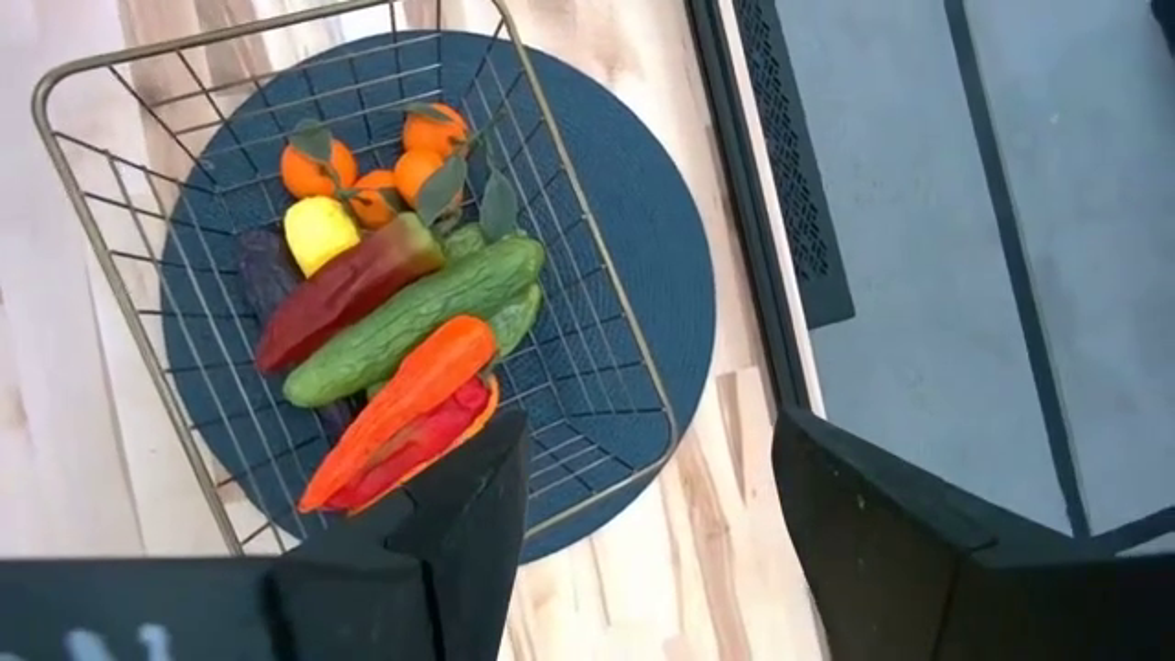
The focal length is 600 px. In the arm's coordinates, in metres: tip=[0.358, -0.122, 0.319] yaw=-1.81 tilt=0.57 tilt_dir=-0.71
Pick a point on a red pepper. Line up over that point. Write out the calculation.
Red pepper: at (397, 256)
Spot straight below the gripper: (481, 422)
Error right in the picture ≈ -0.058 m
Error up in the picture ≈ 0.094 m
Picture right, in the arm's axes = (cos(yaw), sin(yaw)) = (cos(-1.81), sin(-1.81)) = (-0.237, -0.972)
Picture up, in the arm's axes = (-sin(yaw), cos(yaw)) = (0.972, -0.237)
Move = error right × picture right + error up × picture up = -0.058 × (-0.237, -0.972) + 0.094 × (0.972, -0.237) = (0.105, 0.034) m
New position = tip + move = (0.358, -0.122) + (0.105, 0.034) = (0.463, -0.088) m
Length of the move = √(0.105² + 0.034²) = 0.110 m
Lined up already (within 0.02 m)? 0.110 ≥ 0.02, so no
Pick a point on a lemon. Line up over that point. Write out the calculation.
Lemon: at (320, 228)
Spot straight below the gripper: (481, 422)
Error right in the picture ≈ -0.104 m
Error up in the picture ≈ 0.115 m
Picture right, in the arm's axes = (cos(yaw), sin(yaw)) = (cos(-1.81), sin(-1.81)) = (-0.237, -0.972)
Picture up, in the arm's axes = (-sin(yaw), cos(yaw)) = (0.972, -0.237)
Move = error right × picture right + error up × picture up = -0.104 × (-0.237, -0.972) + 0.115 × (0.972, -0.237) = (0.136, 0.074) m
New position = tip + move = (0.358, -0.122) + (0.136, 0.074) = (0.494, -0.048) m
Length of the move = √(0.136² + 0.074²) = 0.155 m
Lined up already (within 0.02 m)? 0.155 ≥ 0.02, so no
